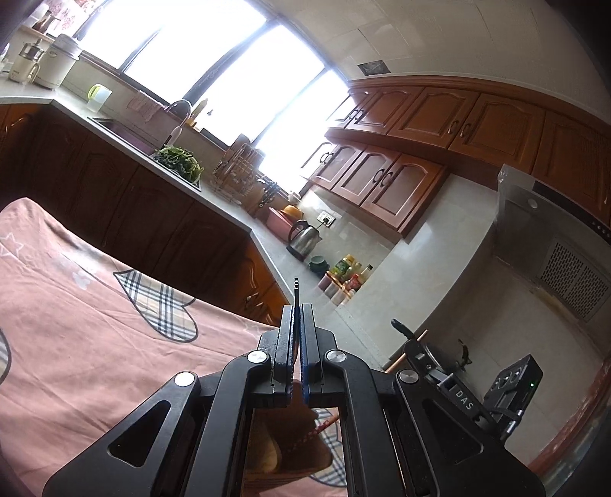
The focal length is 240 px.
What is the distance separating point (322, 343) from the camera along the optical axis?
0.094 metres

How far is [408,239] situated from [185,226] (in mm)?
1108

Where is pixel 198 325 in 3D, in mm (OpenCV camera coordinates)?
(-192, 150, 431)

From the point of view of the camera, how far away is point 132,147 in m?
0.896

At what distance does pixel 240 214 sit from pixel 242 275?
45.8 centimetres

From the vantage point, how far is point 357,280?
1248 millimetres

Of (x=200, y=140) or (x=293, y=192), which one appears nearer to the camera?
(x=200, y=140)

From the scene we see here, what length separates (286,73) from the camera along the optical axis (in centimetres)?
160.7

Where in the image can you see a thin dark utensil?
[295,293]

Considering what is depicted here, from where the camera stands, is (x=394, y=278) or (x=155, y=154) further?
(x=155, y=154)

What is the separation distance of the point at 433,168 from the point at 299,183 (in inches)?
53.06

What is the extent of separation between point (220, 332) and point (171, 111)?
60.31 inches

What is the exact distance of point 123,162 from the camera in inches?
33.61

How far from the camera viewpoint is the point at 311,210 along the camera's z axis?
6.584ft

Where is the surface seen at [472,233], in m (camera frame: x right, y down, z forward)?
(0.723, -0.069, 0.753)

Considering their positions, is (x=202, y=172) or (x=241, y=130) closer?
(x=202, y=172)

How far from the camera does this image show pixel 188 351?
35.2 centimetres

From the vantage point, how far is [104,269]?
0.334 meters
